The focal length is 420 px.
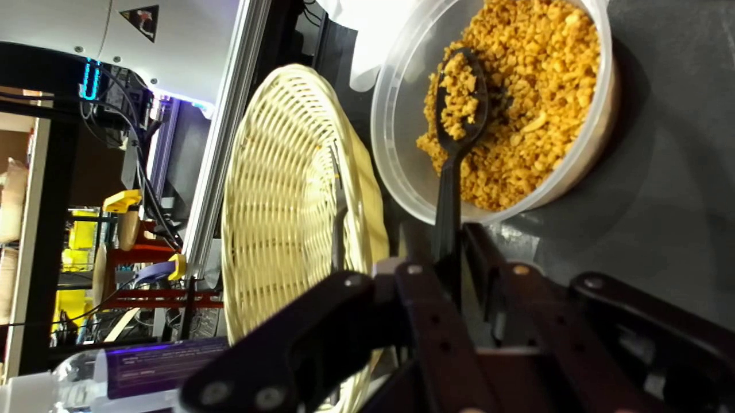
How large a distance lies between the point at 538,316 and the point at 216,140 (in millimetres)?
443

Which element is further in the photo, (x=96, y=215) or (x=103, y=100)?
(x=96, y=215)

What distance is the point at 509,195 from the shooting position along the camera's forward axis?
0.19 metres

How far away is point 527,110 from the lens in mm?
182

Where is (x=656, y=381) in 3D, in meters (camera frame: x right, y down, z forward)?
(0.070, 0.043, 0.103)

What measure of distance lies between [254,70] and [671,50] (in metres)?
0.39

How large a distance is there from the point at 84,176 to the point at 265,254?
4.579 feet

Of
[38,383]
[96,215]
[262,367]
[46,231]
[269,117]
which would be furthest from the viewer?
[96,215]

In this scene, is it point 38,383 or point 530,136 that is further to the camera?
point 38,383

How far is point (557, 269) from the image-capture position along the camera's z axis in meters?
0.19

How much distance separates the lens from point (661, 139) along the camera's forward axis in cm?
16.2

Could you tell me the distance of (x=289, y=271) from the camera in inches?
12.86

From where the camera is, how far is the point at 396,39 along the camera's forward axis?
0.714 ft

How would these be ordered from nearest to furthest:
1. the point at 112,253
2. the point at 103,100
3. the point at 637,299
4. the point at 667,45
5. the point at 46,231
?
the point at 637,299 < the point at 667,45 < the point at 103,100 < the point at 46,231 < the point at 112,253

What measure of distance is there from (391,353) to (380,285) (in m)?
0.15

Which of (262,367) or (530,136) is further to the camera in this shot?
(530,136)

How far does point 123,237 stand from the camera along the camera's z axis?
1.50 m

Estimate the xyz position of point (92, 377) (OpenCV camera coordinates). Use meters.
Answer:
(-0.163, 0.102, 0.250)

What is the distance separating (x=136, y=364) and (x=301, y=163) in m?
0.18

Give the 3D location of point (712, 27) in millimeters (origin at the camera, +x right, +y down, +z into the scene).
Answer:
(125, -65, 153)

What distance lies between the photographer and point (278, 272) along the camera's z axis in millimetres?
325

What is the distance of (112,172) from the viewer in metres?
1.45

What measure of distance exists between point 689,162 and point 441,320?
12.5 centimetres
